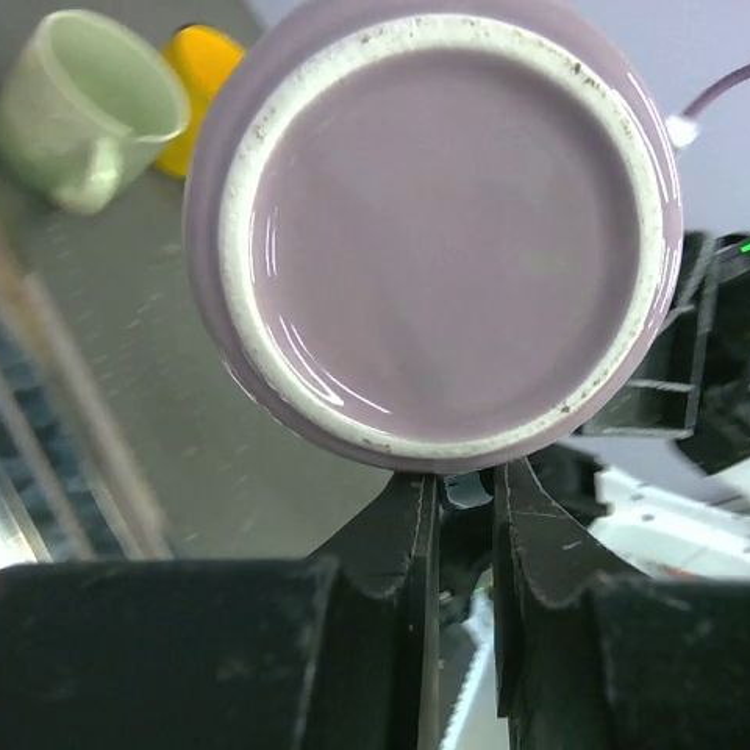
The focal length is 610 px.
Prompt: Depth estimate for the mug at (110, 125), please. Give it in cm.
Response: 35.0 centimetres

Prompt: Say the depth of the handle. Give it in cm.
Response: 34.4 centimetres

